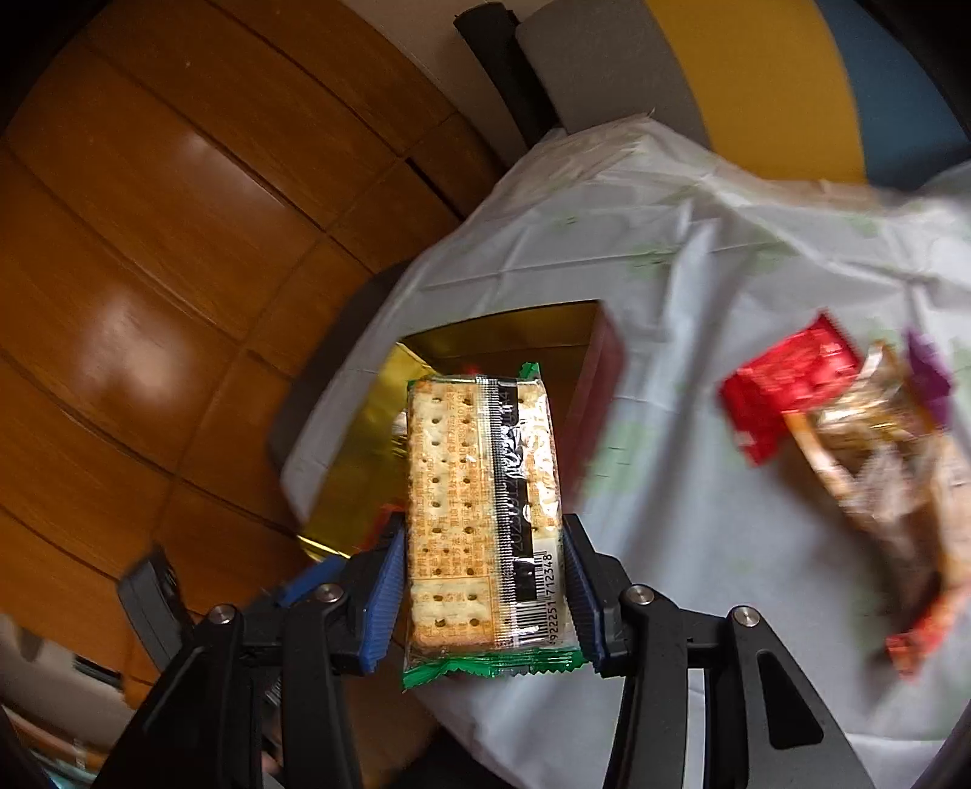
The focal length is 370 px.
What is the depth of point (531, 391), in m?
0.117
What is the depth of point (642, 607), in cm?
7.0
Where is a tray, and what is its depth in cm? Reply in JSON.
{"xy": [363, 479], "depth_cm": 41.6}
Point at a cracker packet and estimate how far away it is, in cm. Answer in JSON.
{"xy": [479, 516], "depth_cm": 10.4}
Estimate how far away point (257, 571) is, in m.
0.869
